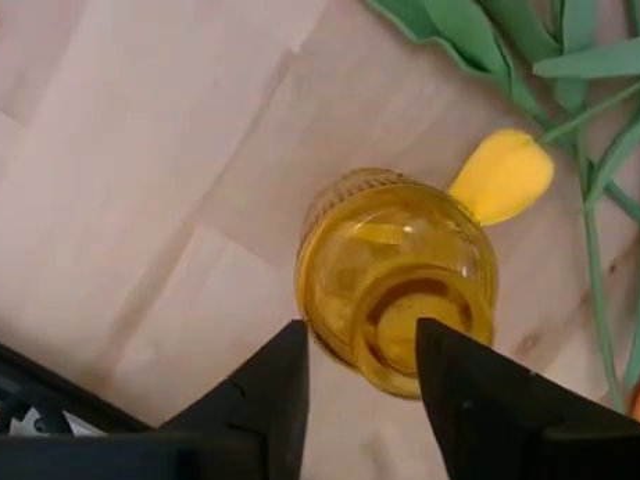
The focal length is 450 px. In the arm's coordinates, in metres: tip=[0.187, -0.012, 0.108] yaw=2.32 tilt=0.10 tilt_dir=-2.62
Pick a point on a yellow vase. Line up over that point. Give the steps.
Yellow vase: at (397, 279)
Going straight down, the gripper lands at: (358, 332)
Offset right in the picture: about 0.009 m
Offset up in the picture: about 0.012 m
Picture right, in the arm's axes = (cos(yaw), sin(yaw)) = (cos(2.32), sin(2.32)) = (-0.681, 0.732)
Picture up, in the arm's axes = (-sin(yaw), cos(yaw)) = (-0.732, -0.681)
Move = offset right * picture right + offset up * picture up = 0.009 * (-0.681, 0.732) + 0.012 * (-0.732, -0.681) = (-0.015, -0.002) m
Goal = tip + move = (0.187, -0.012) + (-0.015, -0.002) = (0.172, -0.014) m
Length of the move = sqrt((-0.015)^2 + (-0.002)^2) = 0.015 m
Lined up before moving (within 0.02 m)? 0.015 < 0.02, so yes
